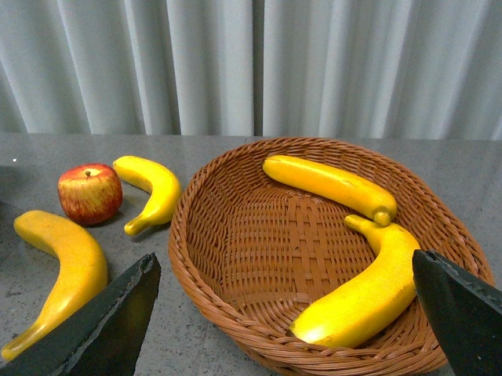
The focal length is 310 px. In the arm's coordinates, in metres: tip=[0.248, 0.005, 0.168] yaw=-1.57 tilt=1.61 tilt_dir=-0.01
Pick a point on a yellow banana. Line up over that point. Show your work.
Yellow banana: pixel (142, 172)
Where the gripper would land: below the image
Gap right in the image ≈ -0.160 m
Gap up in the image ≈ 0.314 m
Image right, in the arm's axes = (cos(yaw), sin(yaw)) = (cos(-1.57), sin(-1.57)) = (0.001, -1.000)
Image up, in the arm's axes = (-sin(yaw), cos(yaw)) = (1.000, 0.001)
Move = gap right × image right + gap up × image up = -0.160 × (0.001, -1.000) + 0.314 × (1.000, 0.001) = (0.314, 0.160) m
Target = tip + move = (0.248, 0.005) + (0.314, 0.160) = (0.562, 0.165) m
Distance to move = √(0.314² + 0.160²) = 0.352 m
Lined up to begin with (within 0.02 m)? 0.352 ≥ 0.02, so no
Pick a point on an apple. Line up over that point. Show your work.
Apple: pixel (89, 188)
Where the gripper would land: below the image
Gap right in the image ≈ -0.193 m
Gap up in the image ≈ 0.235 m
Image right, in the arm's axes = (cos(yaw), sin(yaw)) = (cos(-1.57), sin(-1.57)) = (0.001, -1.000)
Image up, in the arm's axes = (-sin(yaw), cos(yaw)) = (1.000, 0.001)
Move = gap right × image right + gap up × image up = -0.193 × (0.001, -1.000) + 0.235 × (1.000, 0.001) = (0.235, 0.193) m
Target = tip + move = (0.248, 0.005) + (0.235, 0.193) = (0.483, 0.198) m
Distance to move = √(0.235² + 0.193²) = 0.304 m
Lined up to begin with (within 0.02 m)? 0.304 ≥ 0.02, so no
